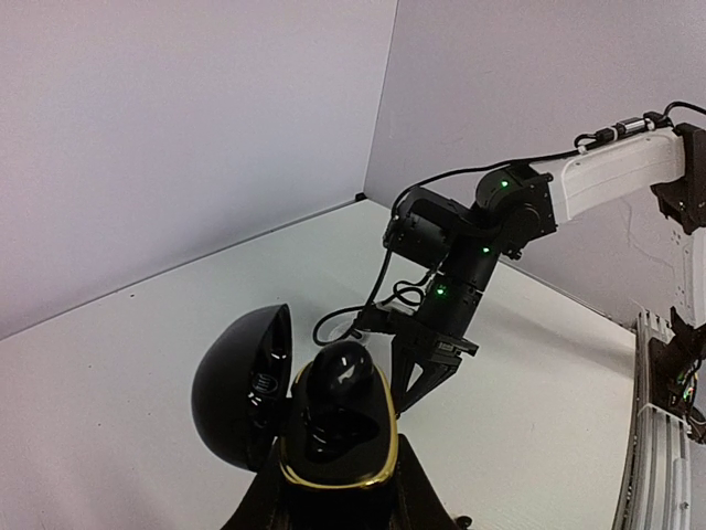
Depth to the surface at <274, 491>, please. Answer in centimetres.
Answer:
6.3 cm
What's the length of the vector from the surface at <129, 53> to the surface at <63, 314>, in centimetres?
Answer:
36.8 cm
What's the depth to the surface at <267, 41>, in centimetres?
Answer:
53.6 cm
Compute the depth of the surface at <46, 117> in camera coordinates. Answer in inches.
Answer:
13.0 in
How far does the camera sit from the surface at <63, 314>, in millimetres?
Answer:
431 mm
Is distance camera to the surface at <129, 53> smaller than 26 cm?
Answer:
no
